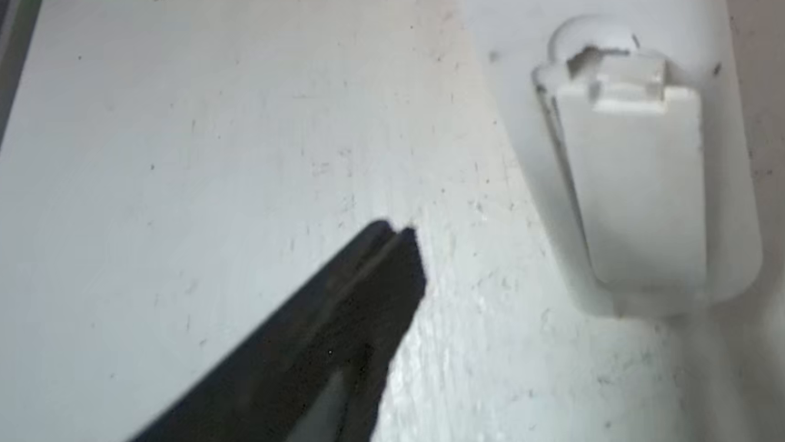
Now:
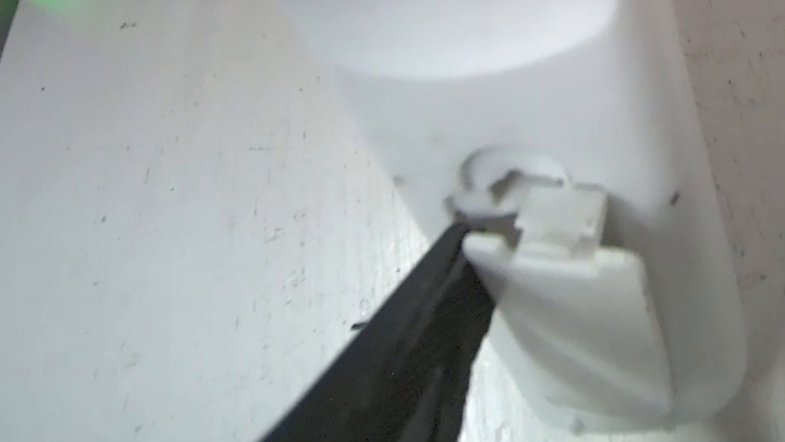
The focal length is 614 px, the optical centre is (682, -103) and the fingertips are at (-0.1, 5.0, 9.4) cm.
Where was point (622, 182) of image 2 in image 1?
[678, 50]
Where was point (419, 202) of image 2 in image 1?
[509, 77]
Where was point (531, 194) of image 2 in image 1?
[603, 62]
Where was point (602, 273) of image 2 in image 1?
[670, 108]
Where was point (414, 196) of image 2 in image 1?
[506, 71]
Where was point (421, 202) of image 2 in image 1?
[511, 76]
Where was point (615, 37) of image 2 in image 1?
out of view
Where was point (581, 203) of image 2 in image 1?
[646, 64]
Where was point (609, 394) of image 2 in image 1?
[655, 261]
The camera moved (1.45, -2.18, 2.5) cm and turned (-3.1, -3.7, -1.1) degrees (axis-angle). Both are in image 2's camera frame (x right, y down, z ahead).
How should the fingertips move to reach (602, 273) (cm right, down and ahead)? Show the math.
In image 1: (670, 108)
Lens distortion: small
Corrected for the turn = (670, 108) rotated by (3.1, 3.7, 1.1) degrees = (706, 72)
Parallax in y = 72 - 273 = -201 px
Pixels from centre = 72 - (-103) = 175 px
Depth = (focal length · move down - pixels from centre · move ahead) / parallax = (614 · (-2.18) - 175 · 2.5) / (-201) = (-1338.52 - 437.5) / (-201) = -1776.02 / (-201) = 8.8 cm
Right of the camera ≈ -1.2 cm
Down from the camera ≈ 5.1 cm
From the fingertips = (right, down, depth) - fingertips = (-1.2, 5.1, 8.8) - (-0.1, 5.0, 9.4) = (-1.1, 0.1, -0.6) cm
Between the fingers? yes
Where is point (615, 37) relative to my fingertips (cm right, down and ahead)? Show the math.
In image 1: out of view, so can't triangulate
Depth ≈ 7.6 cm
Right of the camera = (x - centre x) · depth / focal length = (615 - 682) · 7.6 / 614 = -0.8 cm
Down from the camera = (y - centre y) · depth / focal length = (37 - (-103)) · 7.6 / 614 = 1.7 cm
From the fingertips = (right, down, depth) - fingertips = (-0.8, 1.7, 7.6) - (-0.1, 5.0, 9.4) = (-0.7, -3.3, -1.8) cm
Between the fingers? no
